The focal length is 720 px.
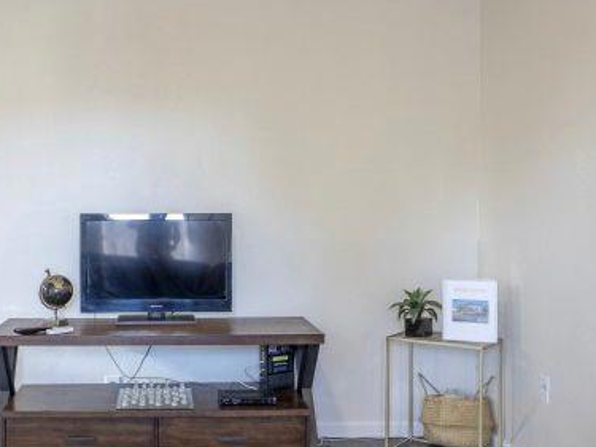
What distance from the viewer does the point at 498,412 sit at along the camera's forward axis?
398cm

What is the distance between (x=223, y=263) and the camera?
12.7ft

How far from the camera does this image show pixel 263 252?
13.4 feet

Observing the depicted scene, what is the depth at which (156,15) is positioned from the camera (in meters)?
3.98

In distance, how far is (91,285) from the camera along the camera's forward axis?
3.75m

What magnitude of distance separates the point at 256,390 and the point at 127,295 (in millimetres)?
850

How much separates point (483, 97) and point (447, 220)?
72 cm

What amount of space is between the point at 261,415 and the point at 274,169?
1.39m

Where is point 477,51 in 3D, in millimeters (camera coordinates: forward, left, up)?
(4312, -1003, 975)

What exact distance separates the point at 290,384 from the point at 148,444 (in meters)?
0.83

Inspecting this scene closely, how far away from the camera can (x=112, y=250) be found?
148 inches

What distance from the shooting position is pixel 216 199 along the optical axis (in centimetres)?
404

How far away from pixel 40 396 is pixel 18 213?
102cm

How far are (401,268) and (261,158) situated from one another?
102 cm

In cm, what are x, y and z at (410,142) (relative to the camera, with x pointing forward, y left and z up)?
(423, -62, 46)

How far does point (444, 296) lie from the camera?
152 inches

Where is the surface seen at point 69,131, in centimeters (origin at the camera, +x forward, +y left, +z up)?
(391, 128, 51)

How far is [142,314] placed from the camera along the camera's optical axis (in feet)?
12.6
